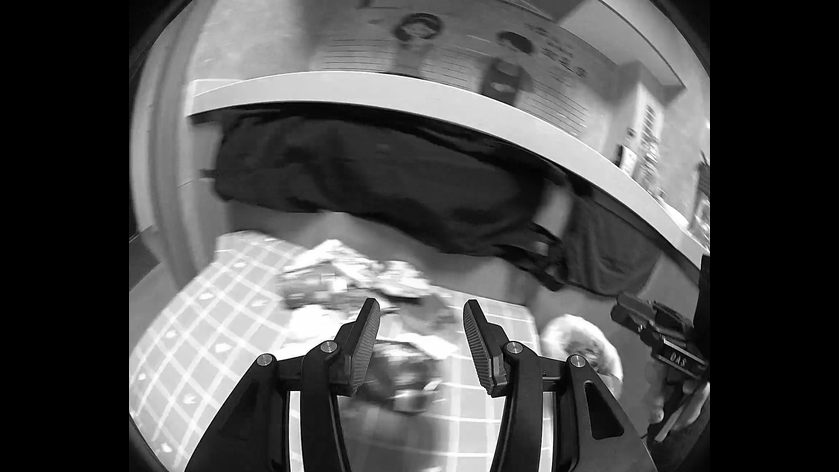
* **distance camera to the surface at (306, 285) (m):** 0.258
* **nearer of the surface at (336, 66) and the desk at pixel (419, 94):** desk at pixel (419, 94)
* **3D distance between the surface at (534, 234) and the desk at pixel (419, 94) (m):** 0.277
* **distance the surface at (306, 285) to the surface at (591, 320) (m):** 0.632
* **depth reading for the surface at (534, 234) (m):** 0.334
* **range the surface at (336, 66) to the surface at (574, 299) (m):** 1.168
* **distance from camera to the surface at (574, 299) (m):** 0.404
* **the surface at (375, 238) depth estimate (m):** 0.388
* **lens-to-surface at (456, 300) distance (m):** 0.392
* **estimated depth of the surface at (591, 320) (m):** 0.429
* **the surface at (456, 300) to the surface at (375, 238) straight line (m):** 0.182
